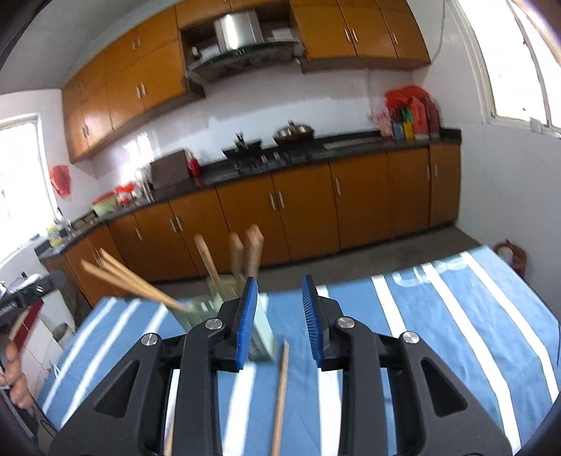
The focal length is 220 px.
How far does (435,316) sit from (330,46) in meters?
1.706

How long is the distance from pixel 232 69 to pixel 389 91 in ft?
4.642

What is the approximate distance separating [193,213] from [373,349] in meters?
1.537

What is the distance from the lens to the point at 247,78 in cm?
155.3

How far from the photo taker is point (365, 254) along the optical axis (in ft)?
5.094

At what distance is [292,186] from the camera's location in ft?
4.525

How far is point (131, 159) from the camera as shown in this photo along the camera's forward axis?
1.819m

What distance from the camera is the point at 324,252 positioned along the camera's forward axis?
5.224 ft

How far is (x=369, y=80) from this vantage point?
1525 mm

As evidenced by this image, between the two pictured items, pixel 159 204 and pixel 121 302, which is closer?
pixel 121 302

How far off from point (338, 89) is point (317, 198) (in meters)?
1.074

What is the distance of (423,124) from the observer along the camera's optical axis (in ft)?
4.330

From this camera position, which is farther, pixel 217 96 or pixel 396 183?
pixel 217 96

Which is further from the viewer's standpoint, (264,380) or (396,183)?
(396,183)

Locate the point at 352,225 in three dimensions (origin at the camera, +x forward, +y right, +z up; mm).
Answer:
(1495, 515, 16)

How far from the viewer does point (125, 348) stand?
0.355 meters

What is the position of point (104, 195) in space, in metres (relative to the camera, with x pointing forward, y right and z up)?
(1.722, -1.870, 0.344)

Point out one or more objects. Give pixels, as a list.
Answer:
- caddy (210, 305)
